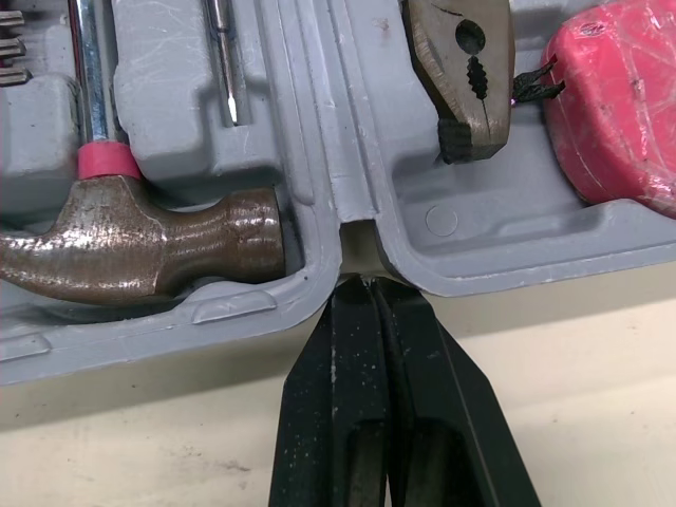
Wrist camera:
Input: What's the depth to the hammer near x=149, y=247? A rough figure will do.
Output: 9 cm
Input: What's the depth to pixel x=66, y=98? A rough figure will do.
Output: 9 cm
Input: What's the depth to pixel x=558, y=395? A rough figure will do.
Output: 10 cm
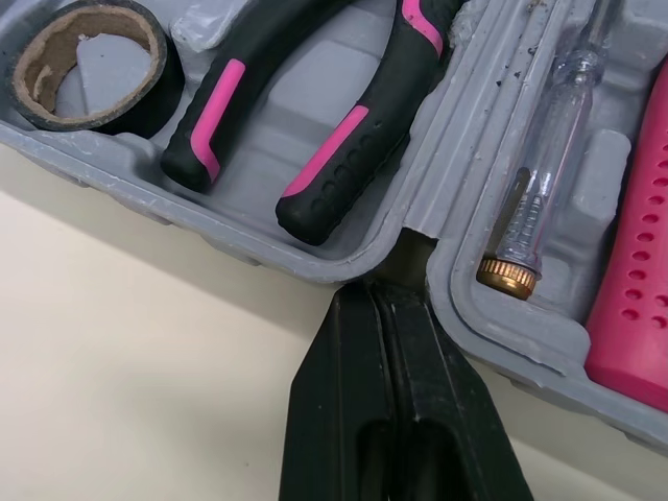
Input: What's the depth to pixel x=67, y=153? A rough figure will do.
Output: 9 cm
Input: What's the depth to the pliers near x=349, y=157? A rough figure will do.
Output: 9 cm
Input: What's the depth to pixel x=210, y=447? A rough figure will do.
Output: 9 cm
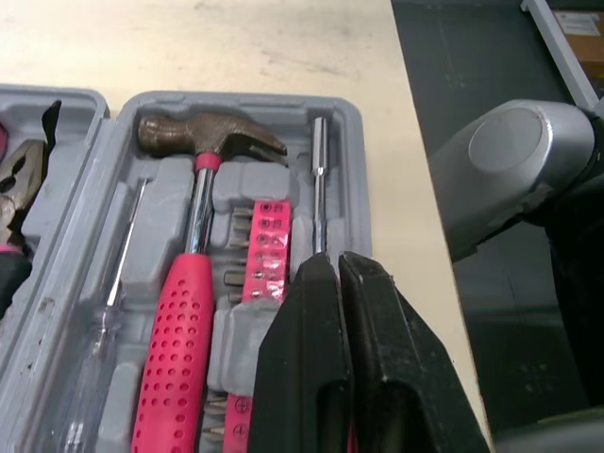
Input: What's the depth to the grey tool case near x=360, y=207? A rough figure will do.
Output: 16 cm
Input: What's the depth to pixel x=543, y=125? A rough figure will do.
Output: 27 cm
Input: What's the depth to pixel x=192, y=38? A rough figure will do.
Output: 24 cm
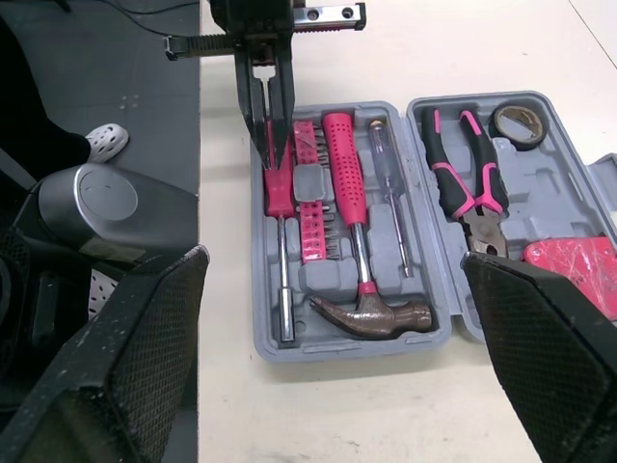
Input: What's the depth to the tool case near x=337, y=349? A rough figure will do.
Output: 22 cm
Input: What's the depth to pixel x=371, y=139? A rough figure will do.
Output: 30 cm
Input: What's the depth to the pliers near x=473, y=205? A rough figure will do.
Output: 27 cm
